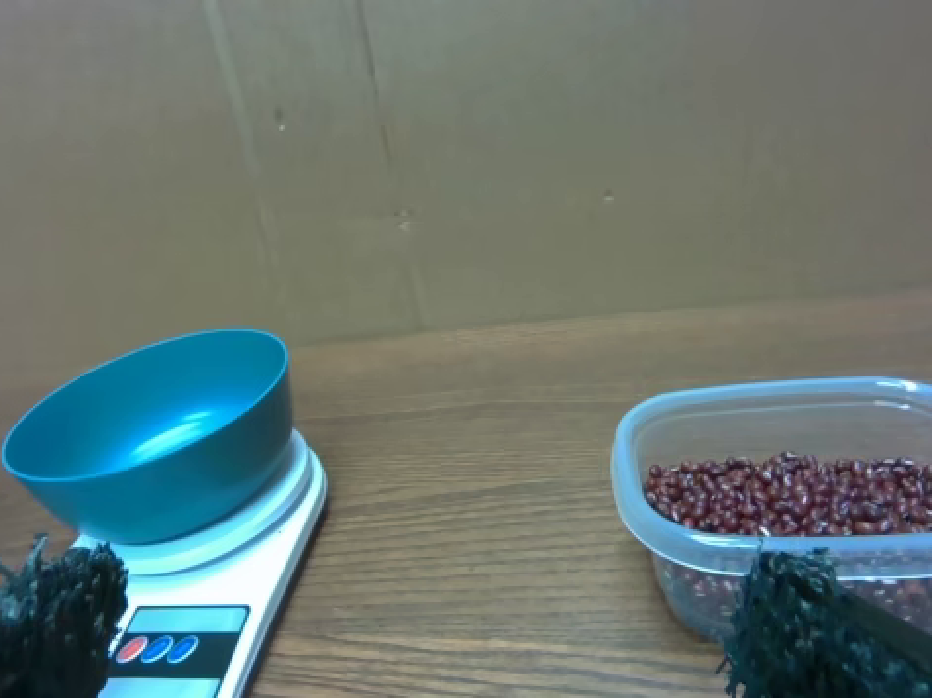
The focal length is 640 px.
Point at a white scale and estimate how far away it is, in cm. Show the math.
Location: (212, 577)
Endpoints: (143, 545), (284, 604)
Size in pixels = sqrt((284 - 143)^2 + (604 - 545)^2) = 153 px
True size: about 8.5 cm
Distance from the camera = focal length * true size / size in pixels = 640 * 8.5 / 153 = 35.6 cm
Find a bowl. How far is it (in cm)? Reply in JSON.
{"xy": [130, 487], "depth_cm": 31.4}
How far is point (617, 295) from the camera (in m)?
0.603
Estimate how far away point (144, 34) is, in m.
0.577
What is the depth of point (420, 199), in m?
0.598
